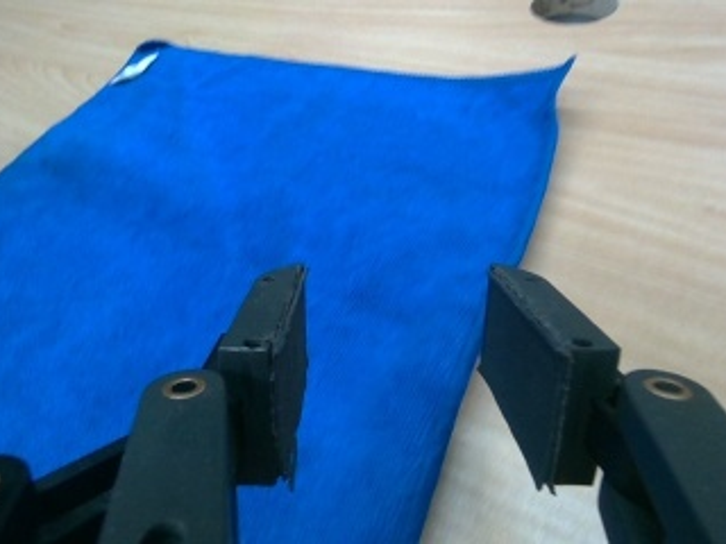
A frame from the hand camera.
how far the surface at x=125, y=354 from the surface at x=404, y=41
Reply in plain English.
Answer:
9.5 in or so.
Estimate depth: the surface at x=491, y=209. Reply in plain English.
Answer:
I'd estimate 8.1 in.
Taking depth into account, what's the distance between the surface at x=216, y=41 and the surface at x=491, y=209? Reply in plain English.
Answer:
Estimated: 9.8 in.
Estimate the distance that separates the surface at x=184, y=250 and the surface at x=311, y=490. Reply in plain English.
Answer:
Looks like 4.7 in.
Estimate how far from the lens the surface at x=311, y=490 is. Reply in plain English.
Answer:
5.8 in from the camera.
Which lies at the greater depth: the surface at x=125, y=354 or the surface at x=139, y=248? Reply in plain English.
Answer:
The surface at x=139, y=248 is deeper.
Does the surface at x=184, y=250 fall at a range of less than 20 in from the camera? Yes or no?
Answer:
Yes
Is the surface at x=404, y=41 more distant from the camera than 7 in? Yes or no?
Answer:
Yes
